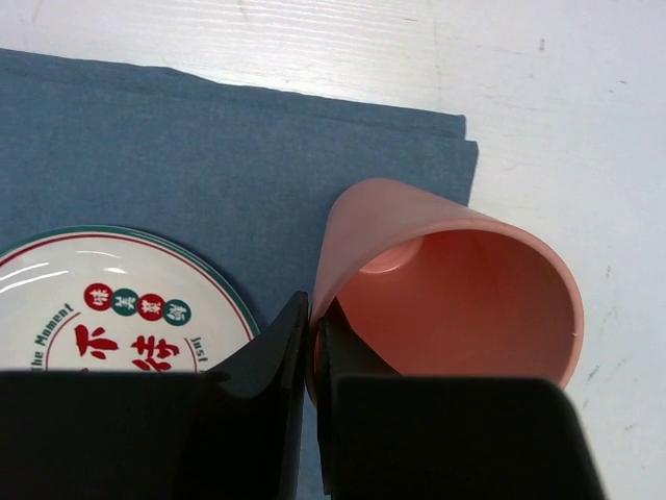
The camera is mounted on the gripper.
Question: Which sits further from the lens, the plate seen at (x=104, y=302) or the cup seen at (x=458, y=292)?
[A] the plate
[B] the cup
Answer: [A]

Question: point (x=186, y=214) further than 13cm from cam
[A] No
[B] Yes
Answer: [B]

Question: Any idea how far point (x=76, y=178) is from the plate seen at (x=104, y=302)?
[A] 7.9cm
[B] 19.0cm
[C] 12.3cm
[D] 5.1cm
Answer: [A]

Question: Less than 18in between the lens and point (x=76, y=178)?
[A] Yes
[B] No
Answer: [A]

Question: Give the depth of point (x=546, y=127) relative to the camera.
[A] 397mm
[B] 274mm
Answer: [B]

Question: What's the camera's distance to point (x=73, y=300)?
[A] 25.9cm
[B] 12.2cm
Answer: [A]

